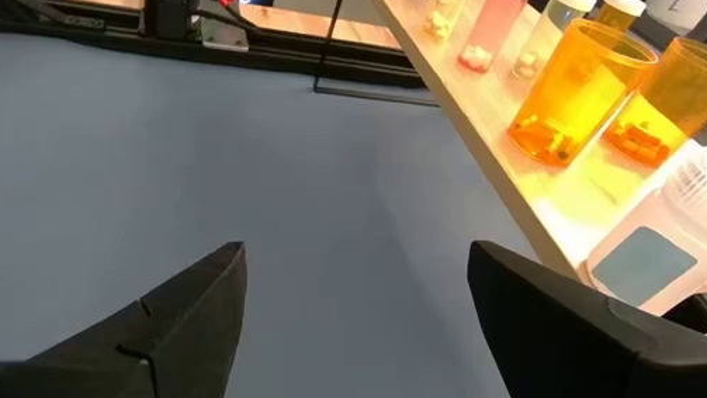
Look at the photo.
The camera is separated from the white ribbed-cap bottle near (x=666, y=242) by 16 centimetres.
The z-distance from the camera to pixel (x=121, y=180) is 33 centimetres.
The range from the camera to pixel (x=277, y=253) is 33 centimetres.
The distance from the camera to pixel (x=198, y=357) is 7 centimetres.
A string stretched from pixel (x=27, y=298) to pixel (x=218, y=255) would measure 23 centimetres.
